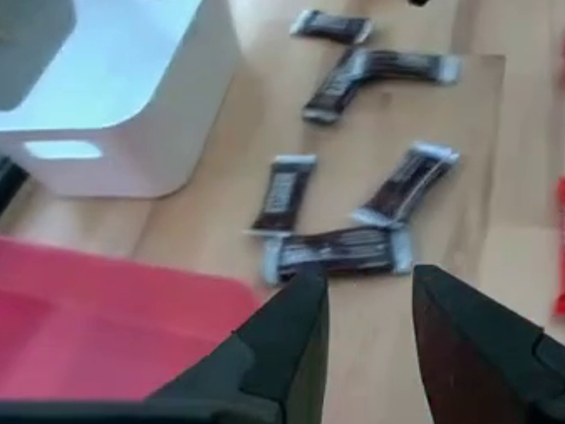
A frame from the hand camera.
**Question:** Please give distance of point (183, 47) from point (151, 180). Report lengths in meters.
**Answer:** 0.094 meters

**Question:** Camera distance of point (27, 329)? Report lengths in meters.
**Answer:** 0.362 meters

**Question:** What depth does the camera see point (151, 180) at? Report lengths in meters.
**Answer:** 0.382 meters

